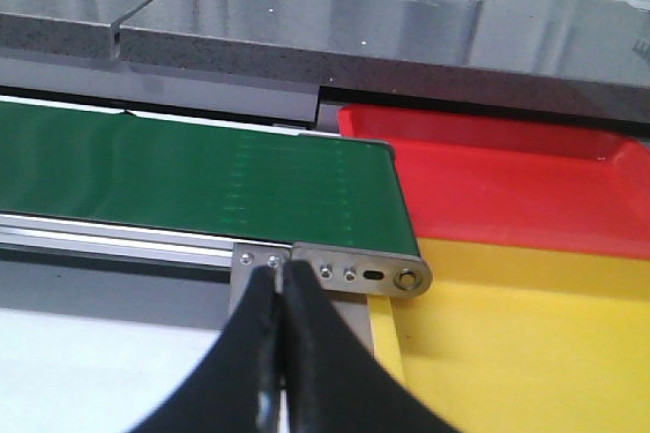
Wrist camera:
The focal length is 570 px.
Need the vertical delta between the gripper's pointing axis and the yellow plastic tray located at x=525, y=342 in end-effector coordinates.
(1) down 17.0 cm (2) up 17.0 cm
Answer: 1
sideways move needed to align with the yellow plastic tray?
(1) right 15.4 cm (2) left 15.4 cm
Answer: 1
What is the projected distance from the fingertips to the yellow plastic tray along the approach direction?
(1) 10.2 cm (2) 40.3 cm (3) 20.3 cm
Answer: 3
